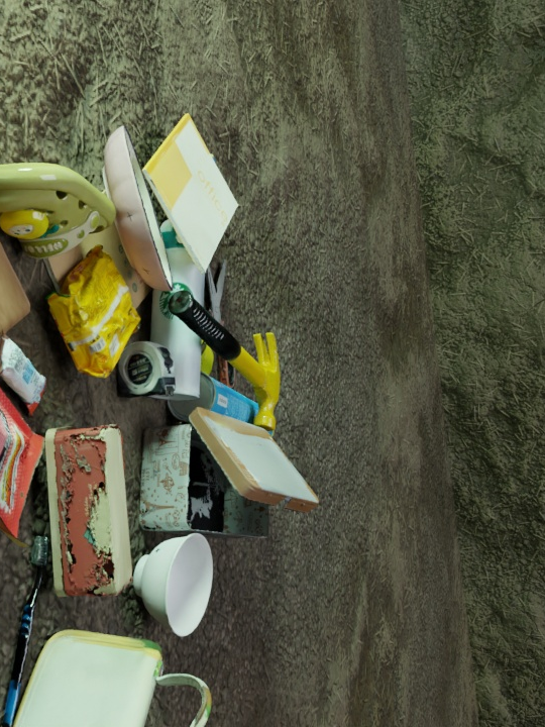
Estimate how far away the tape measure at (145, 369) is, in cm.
108.7
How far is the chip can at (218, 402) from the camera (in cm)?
127.3
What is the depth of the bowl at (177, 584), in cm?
108.8
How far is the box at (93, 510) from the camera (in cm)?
93.8
